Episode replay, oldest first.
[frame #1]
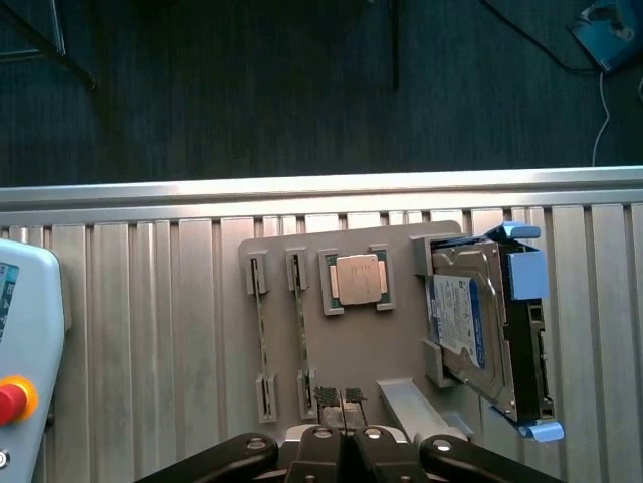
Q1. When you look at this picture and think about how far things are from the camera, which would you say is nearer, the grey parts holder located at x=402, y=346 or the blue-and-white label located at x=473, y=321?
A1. blue-and-white label

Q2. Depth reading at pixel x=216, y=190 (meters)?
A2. 0.38

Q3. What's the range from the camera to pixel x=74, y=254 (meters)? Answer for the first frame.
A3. 0.37

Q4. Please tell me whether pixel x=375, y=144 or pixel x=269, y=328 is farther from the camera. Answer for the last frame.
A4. pixel x=375, y=144

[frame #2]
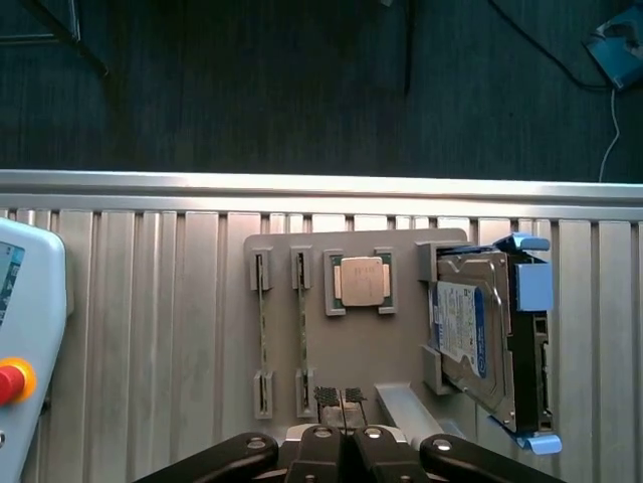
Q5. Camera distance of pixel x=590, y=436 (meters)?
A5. 0.37

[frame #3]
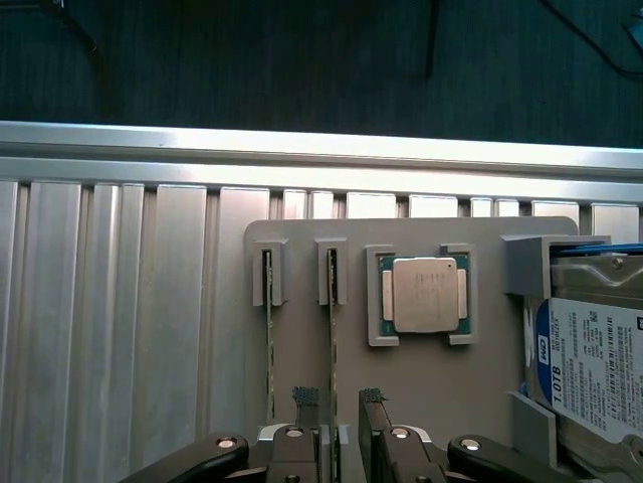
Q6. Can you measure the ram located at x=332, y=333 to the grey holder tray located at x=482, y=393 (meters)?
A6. 0.11

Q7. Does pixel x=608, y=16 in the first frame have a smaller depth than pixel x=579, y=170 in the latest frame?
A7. No

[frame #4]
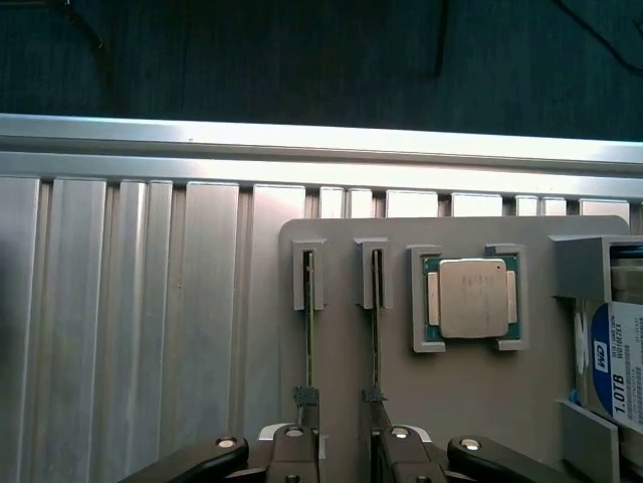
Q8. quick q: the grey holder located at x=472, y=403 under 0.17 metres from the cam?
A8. No

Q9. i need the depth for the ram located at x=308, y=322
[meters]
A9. 0.21

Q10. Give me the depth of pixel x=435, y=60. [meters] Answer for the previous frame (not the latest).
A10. 1.14

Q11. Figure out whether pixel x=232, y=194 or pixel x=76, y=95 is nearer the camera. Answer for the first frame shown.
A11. pixel x=232, y=194

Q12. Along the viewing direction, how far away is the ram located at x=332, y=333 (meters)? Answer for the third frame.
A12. 0.22

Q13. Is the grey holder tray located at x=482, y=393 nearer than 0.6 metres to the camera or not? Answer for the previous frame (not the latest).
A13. Yes

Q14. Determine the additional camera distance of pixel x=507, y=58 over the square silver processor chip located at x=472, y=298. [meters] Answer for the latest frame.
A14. 0.92

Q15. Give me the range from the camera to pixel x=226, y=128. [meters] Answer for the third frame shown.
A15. 1.10

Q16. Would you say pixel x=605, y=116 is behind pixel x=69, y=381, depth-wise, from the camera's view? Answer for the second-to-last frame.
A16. Yes

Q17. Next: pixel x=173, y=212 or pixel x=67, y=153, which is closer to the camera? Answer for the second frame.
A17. pixel x=173, y=212

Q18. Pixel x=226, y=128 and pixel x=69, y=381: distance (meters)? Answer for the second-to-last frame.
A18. 0.96

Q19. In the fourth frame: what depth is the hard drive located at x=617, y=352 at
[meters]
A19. 0.19

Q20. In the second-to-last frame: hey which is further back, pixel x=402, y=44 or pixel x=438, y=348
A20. pixel x=402, y=44

